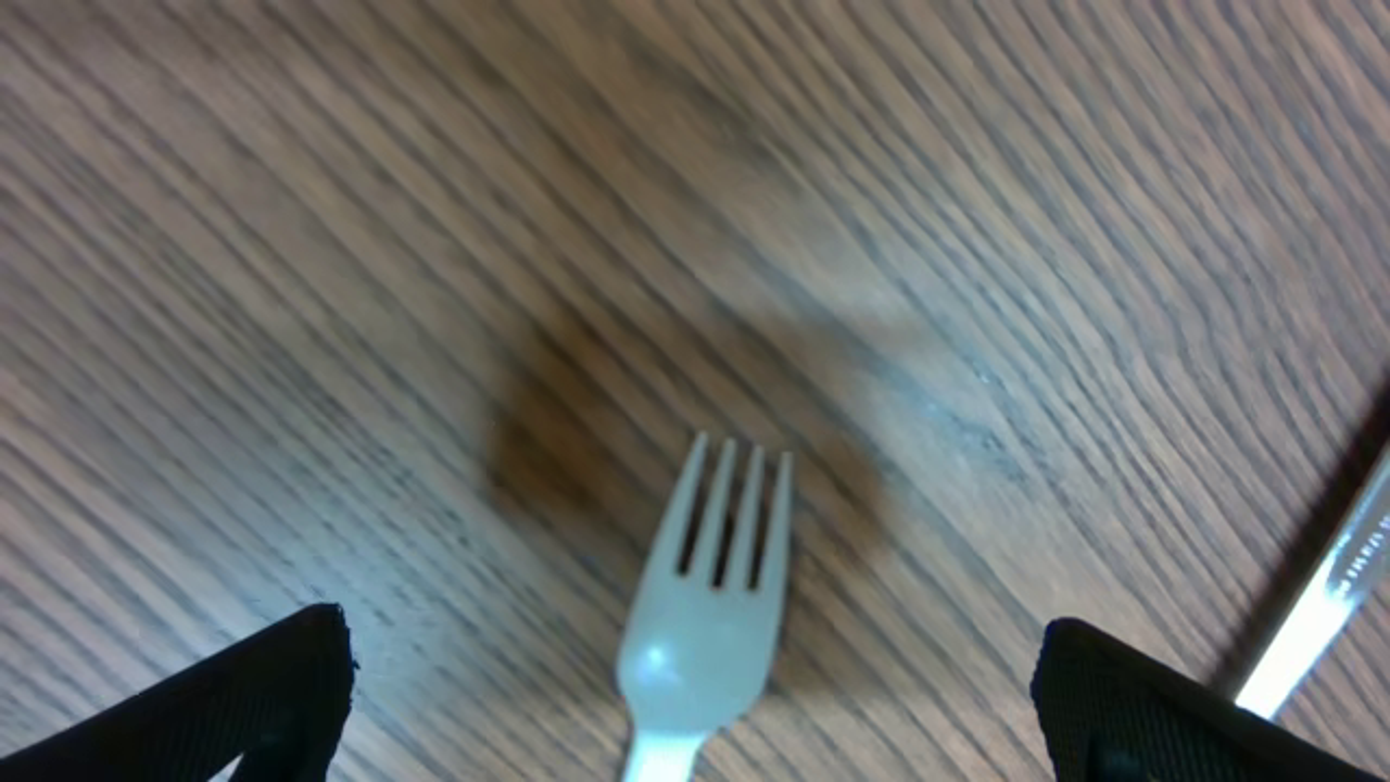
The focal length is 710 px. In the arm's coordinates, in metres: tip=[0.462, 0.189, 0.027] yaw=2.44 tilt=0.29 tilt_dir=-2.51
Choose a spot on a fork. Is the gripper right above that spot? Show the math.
Fork: pixel (698, 650)
Going straight down, the gripper lands at: (681, 562)
Gap right in the image ≈ 0.003 m
Gap up in the image ≈ -0.014 m
Image right, in the arm's axes = (cos(yaw), sin(yaw)) = (cos(2.44), sin(2.44)) = (-0.764, 0.645)
Image up, in the arm's axes = (-sin(yaw), cos(yaw)) = (-0.645, -0.764)
Move = gap right · image right + gap up · image up = 0.003 · (-0.764, 0.645) + (-0.014) · (-0.645, -0.764) = (0.007, 0.013) m
Goal = tip + move = (0.462, 0.189) + (0.007, 0.013) = (0.469, 0.202) m
Distance to move = √(0.007² + 0.013²) = 0.015 m
Lined up (within 0.02 m)? 0.015 < 0.02, so yes
